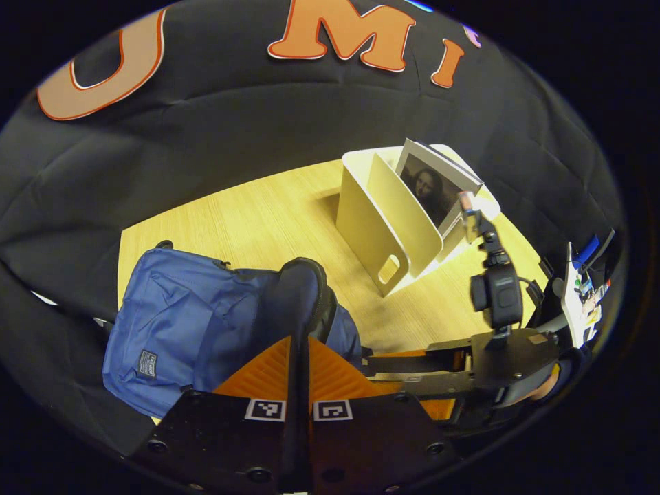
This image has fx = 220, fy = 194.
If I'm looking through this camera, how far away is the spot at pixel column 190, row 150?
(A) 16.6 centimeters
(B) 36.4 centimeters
(B) 36.4 centimeters
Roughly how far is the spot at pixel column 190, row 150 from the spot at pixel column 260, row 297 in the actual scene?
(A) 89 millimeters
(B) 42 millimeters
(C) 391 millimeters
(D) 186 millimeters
(C) 391 millimeters
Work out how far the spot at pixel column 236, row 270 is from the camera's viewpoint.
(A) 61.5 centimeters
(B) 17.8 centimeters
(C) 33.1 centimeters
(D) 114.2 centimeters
(C) 33.1 centimeters
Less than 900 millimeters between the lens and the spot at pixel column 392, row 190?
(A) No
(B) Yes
(B) Yes
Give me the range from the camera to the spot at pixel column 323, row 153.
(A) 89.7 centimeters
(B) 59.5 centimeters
(B) 59.5 centimeters
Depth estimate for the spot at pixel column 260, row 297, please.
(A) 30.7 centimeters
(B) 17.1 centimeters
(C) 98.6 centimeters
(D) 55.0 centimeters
(A) 30.7 centimeters
